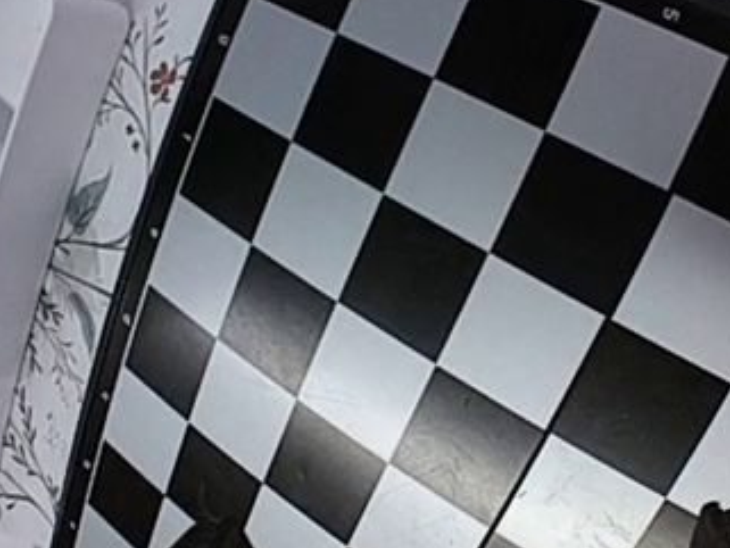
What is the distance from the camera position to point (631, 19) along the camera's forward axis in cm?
15.8

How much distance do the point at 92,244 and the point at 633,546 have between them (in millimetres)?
209

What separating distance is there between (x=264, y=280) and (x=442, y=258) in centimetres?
5.4

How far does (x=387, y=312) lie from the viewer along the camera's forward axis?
197 millimetres

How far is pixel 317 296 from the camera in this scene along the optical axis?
20.7 centimetres

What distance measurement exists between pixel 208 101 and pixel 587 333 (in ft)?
0.41

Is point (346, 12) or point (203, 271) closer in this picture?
point (346, 12)

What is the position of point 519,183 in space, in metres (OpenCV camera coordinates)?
(0.036, -0.021, 0.176)

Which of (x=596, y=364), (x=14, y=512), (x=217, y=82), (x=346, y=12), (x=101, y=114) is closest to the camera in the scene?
(x=596, y=364)

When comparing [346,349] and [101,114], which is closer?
[346,349]

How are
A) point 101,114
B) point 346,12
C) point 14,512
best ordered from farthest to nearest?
1. point 14,512
2. point 101,114
3. point 346,12

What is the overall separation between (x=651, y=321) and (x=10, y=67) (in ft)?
0.88

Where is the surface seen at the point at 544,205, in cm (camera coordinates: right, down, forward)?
(4.1, -1.5, 17.4)

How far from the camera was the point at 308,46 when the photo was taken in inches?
7.93

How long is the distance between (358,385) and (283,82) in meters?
0.08

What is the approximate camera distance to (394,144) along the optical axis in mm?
191

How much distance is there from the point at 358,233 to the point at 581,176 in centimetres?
6.0

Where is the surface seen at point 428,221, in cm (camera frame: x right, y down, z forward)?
(1.6, -1.3, 18.9)

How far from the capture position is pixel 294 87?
0.671 feet

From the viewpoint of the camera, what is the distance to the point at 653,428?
0.17 metres

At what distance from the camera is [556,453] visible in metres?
0.18

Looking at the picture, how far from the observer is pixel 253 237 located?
0.22m

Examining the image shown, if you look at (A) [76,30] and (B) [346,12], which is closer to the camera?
(B) [346,12]
